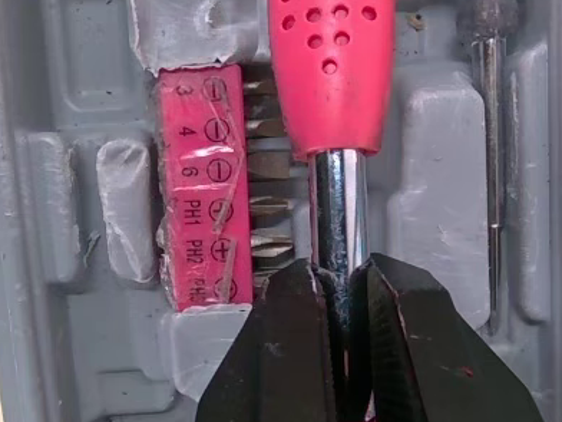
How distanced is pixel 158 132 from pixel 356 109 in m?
0.04

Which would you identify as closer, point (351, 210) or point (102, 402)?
point (351, 210)

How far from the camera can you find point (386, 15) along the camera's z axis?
0.10 metres

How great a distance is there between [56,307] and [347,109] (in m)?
0.07

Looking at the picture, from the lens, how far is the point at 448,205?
11.0 cm

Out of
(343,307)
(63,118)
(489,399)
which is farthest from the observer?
(63,118)

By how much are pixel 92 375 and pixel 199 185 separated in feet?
0.16

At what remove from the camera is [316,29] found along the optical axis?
9.4 centimetres

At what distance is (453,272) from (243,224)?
0.04 meters

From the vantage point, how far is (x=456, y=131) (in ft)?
0.36

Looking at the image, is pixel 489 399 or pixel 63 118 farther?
pixel 63 118

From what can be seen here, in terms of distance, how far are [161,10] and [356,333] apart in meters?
0.07

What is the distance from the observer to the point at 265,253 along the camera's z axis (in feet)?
0.37

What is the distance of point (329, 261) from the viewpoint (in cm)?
9.7

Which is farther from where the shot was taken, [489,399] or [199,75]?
[199,75]

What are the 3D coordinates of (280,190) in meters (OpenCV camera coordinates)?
(0.000, -0.004, 0.114)

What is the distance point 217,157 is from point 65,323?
0.05 meters

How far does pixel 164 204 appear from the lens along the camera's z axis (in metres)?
0.11

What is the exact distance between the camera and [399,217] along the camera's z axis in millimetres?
110

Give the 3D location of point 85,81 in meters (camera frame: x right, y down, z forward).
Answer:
(-0.040, -0.026, 0.116)

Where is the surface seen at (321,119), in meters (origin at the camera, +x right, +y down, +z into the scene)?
(0.007, -0.015, 0.095)

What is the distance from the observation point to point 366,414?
0.09 m

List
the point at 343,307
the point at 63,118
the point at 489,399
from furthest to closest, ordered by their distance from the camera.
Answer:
the point at 63,118, the point at 343,307, the point at 489,399
